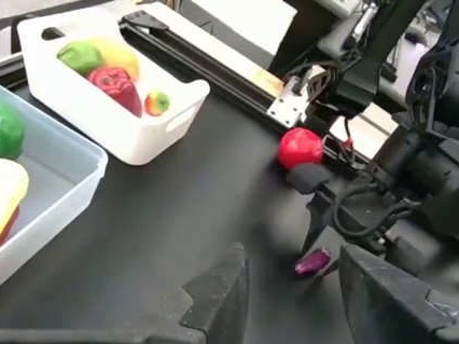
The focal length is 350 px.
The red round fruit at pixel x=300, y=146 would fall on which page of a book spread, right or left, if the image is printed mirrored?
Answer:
Left.
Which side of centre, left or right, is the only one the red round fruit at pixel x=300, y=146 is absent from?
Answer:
Left.
